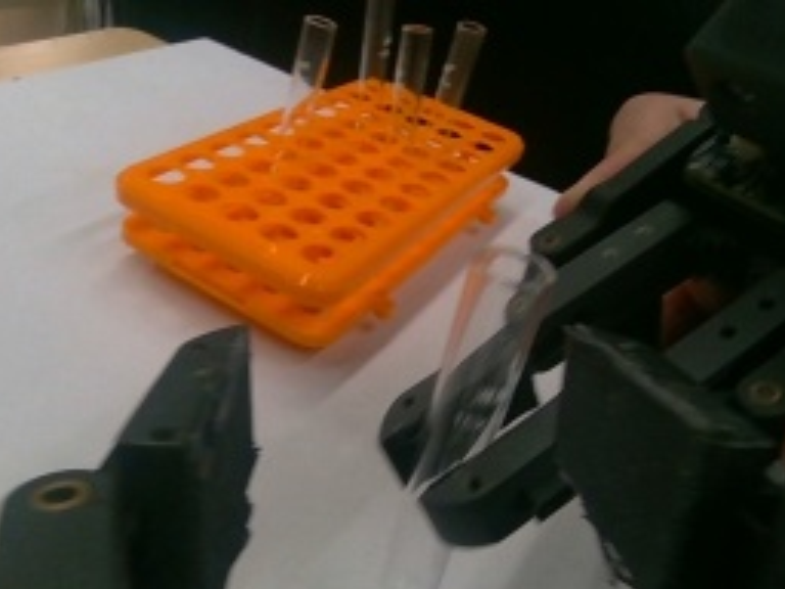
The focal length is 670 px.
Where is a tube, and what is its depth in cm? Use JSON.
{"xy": [510, 283], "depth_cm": 12.2}
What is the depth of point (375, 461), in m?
0.273
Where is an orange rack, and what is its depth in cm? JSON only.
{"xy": [292, 219], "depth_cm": 30.3}
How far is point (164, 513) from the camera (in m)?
0.076
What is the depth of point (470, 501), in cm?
13.1
